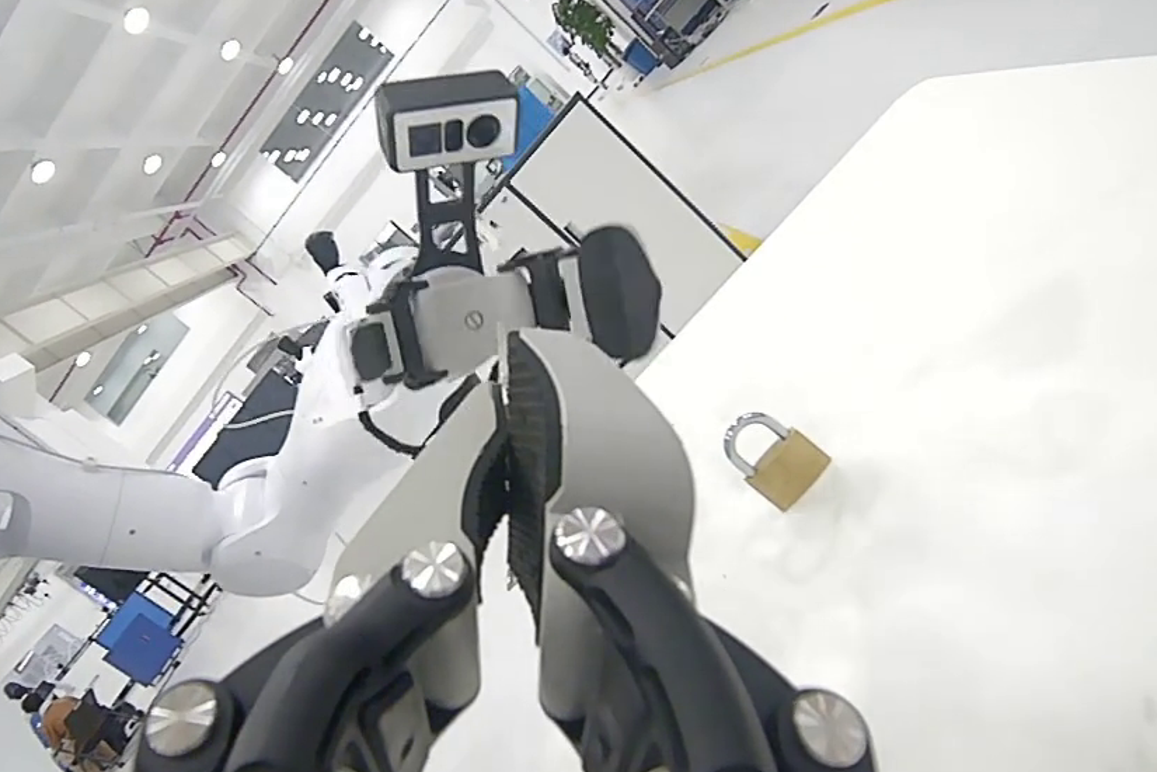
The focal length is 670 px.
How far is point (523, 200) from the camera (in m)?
2.220
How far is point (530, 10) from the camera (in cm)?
601.5
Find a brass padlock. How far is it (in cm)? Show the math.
Pixel: (777, 459)
Opposite edges: (748, 483), (794, 430)
Size in pixels = √((794 − 748)² + (483 − 430)²) = 70 px
Real size ≈ 4.2 cm
Distance = focal length × real size ÷ size in pixels = 670 × 4.2 ÷ 70 = 40.2 cm
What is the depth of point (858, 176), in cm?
61.5
